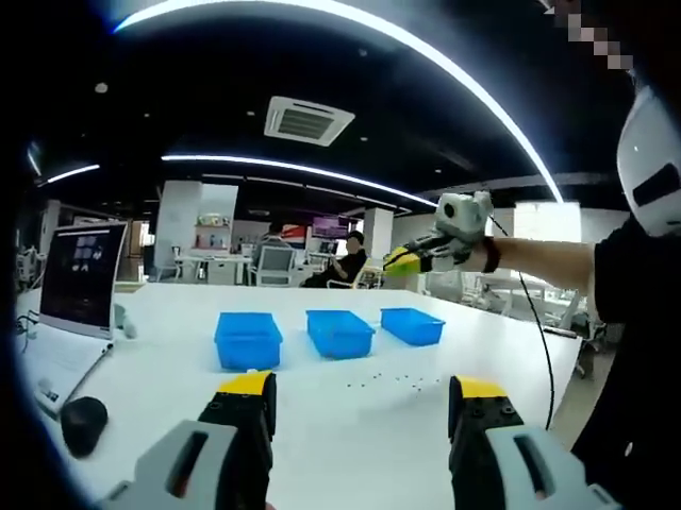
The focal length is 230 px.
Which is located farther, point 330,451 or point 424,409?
point 424,409

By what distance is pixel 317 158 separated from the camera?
3.330m

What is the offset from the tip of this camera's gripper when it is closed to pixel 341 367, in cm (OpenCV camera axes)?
(-2.5, 11.8, 26.1)

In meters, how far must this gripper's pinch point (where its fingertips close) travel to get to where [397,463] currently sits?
0.157

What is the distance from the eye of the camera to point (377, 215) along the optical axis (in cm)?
522.5

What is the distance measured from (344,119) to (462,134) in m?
1.450

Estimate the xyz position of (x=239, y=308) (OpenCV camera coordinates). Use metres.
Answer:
(-0.375, 0.108, 0.649)

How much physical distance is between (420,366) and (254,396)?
1.289 ft

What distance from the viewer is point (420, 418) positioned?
247mm

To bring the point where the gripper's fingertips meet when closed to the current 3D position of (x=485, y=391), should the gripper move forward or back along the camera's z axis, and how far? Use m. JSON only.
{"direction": "back", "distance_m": 0.042}

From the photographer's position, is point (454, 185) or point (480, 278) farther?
point (480, 278)

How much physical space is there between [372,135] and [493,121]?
5.095ft

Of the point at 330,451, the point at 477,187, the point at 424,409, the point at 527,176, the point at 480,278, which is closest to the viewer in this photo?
the point at 330,451

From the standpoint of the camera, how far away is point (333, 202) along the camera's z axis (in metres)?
5.232

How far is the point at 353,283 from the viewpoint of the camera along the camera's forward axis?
2474mm

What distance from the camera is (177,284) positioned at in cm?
82.3

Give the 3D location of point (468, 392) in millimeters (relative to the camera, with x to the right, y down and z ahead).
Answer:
(53, 55, 85)

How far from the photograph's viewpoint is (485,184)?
134.60 inches

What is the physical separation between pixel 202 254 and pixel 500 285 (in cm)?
573.2

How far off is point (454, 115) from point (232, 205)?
379.3cm

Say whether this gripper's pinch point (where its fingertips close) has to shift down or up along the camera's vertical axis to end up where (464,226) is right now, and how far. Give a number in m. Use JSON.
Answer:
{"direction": "up", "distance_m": 0.121}

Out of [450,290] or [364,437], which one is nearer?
[364,437]

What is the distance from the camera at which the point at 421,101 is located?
1.698 metres

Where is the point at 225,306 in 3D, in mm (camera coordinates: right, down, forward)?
(-435, 104, 648)

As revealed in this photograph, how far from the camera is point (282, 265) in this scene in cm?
273.8

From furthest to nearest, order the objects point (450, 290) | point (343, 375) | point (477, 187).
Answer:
point (477, 187)
point (450, 290)
point (343, 375)

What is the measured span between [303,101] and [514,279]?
4.548 meters
